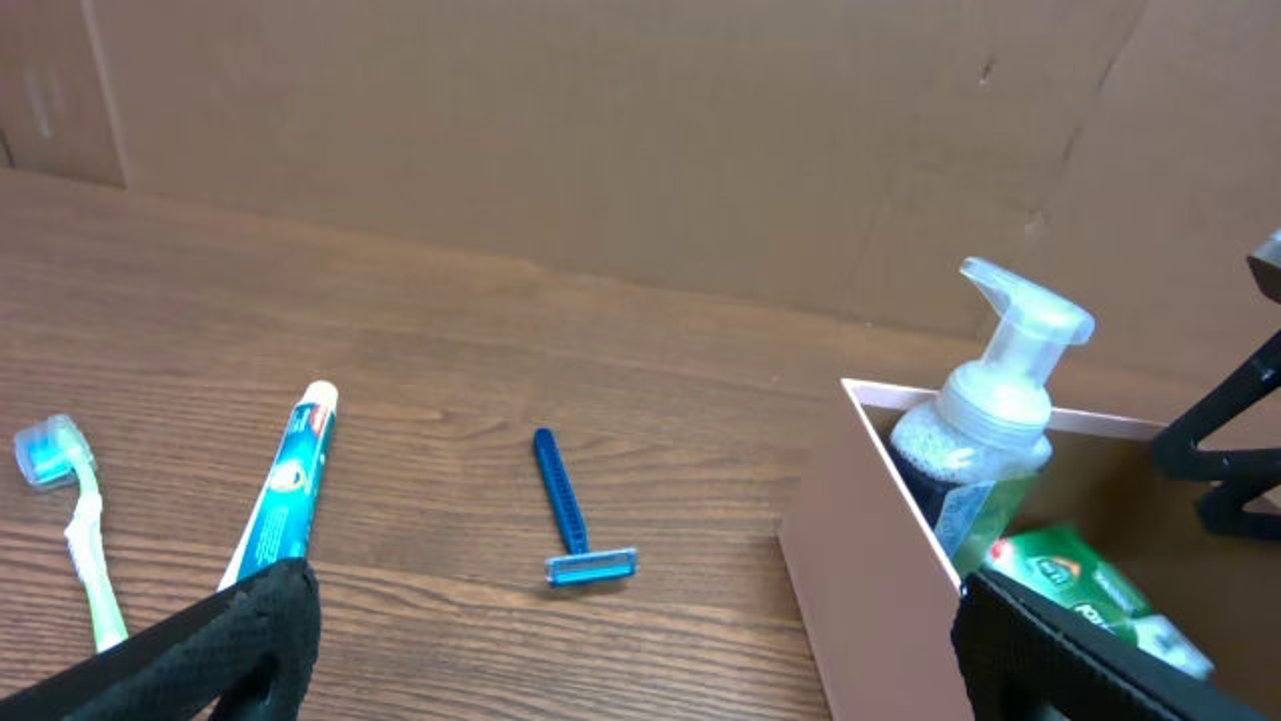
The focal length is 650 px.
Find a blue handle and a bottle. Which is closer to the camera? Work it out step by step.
Blue handle: pixel (557, 483), depth ≈ 35.0 cm
Bottle: pixel (971, 449), depth ≈ 26.9 cm
Comparison: 26.9 < 35.0
Closer: bottle
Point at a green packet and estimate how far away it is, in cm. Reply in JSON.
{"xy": [1047, 559], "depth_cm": 33.1}
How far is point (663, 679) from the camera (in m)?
0.270
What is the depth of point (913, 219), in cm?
58.9
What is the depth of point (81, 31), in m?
0.513
